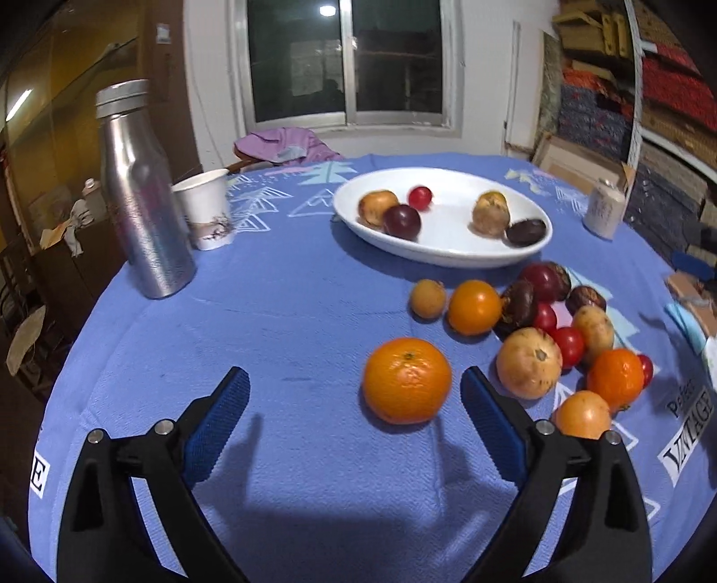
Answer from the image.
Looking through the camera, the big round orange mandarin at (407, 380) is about 121mm away.
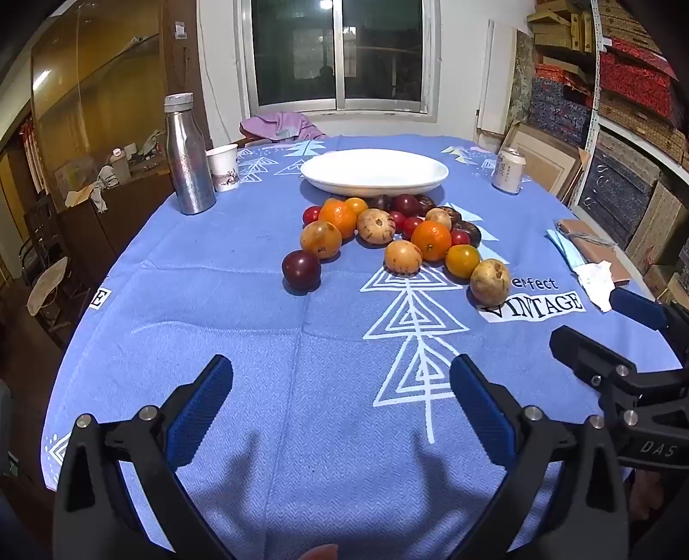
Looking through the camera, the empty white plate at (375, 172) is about 482mm away.
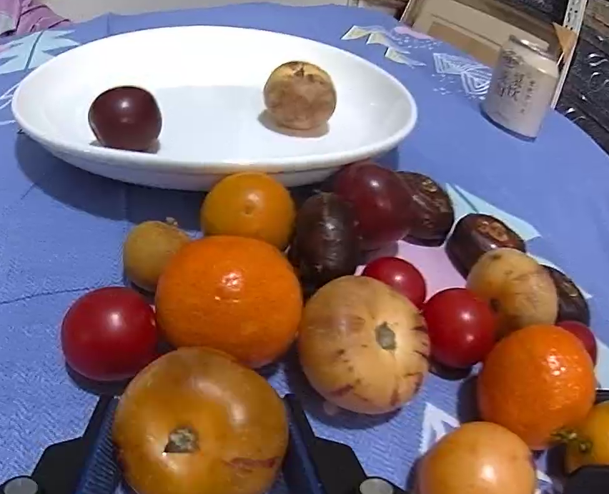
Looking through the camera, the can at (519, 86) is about 364mm away.
